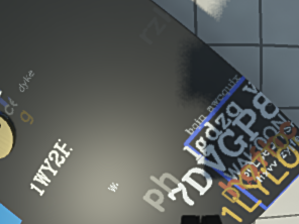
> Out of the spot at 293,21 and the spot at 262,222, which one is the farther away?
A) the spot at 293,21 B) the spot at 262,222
B)
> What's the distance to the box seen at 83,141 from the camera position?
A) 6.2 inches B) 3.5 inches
A)
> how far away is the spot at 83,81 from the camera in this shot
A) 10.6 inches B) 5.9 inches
B)
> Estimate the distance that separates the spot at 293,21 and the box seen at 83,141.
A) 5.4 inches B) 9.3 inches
A)
